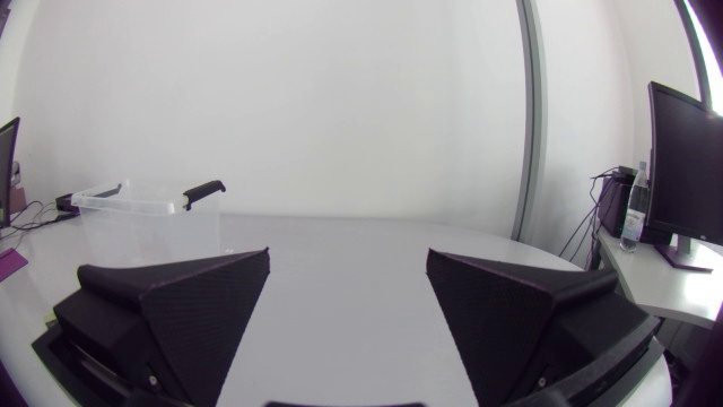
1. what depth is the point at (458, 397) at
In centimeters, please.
19.0 cm
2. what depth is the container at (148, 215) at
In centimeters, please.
24.1 cm
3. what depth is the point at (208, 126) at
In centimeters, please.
72.9 cm
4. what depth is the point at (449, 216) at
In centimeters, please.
84.2 cm
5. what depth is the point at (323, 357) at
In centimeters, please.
26.1 cm
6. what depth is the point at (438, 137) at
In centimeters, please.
78.5 cm
